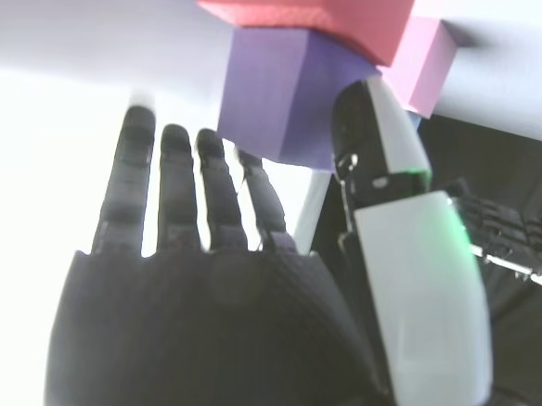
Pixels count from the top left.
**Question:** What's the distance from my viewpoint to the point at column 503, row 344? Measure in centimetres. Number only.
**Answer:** 78.9

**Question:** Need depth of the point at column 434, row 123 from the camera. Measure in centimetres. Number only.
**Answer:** 75.8

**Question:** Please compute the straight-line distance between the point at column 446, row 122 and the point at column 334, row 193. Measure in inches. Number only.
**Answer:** 13.3

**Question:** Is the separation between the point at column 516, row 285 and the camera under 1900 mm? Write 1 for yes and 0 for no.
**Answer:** 1

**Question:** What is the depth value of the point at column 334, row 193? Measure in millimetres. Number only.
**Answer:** 830

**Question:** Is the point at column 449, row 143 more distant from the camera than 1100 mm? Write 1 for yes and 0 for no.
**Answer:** 0

